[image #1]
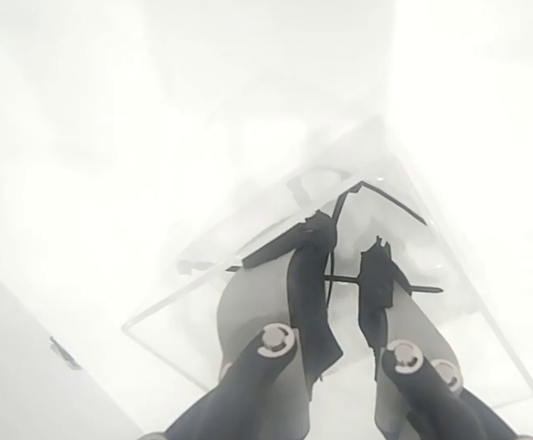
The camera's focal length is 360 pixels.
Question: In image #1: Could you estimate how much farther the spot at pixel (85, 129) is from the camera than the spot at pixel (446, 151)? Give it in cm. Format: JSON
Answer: {"estimate_cm": 3}

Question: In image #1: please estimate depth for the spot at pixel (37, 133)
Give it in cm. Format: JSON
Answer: {"estimate_cm": 14}

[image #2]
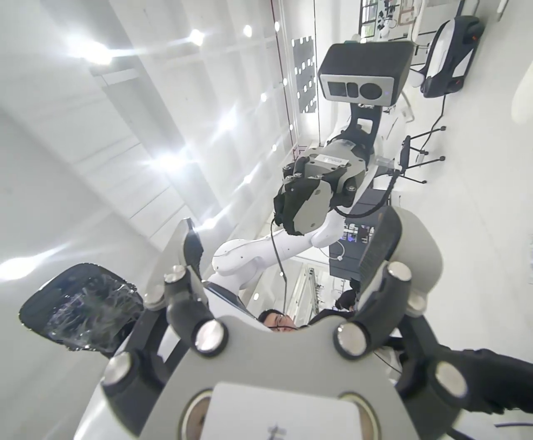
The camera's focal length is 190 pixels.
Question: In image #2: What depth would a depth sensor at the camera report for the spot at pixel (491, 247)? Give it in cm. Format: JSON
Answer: {"estimate_cm": 132}

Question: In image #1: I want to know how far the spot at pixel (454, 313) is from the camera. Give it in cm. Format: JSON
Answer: {"estimate_cm": 14}

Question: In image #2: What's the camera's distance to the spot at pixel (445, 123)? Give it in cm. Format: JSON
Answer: {"estimate_cm": 238}

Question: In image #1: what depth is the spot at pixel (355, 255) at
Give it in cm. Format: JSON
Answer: {"estimate_cm": 13}

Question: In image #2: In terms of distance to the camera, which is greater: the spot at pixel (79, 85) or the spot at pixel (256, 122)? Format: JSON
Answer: {"estimate": "spot at pixel (256, 122)"}

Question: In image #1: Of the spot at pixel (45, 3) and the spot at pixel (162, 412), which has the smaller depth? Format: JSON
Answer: {"estimate": "spot at pixel (45, 3)"}

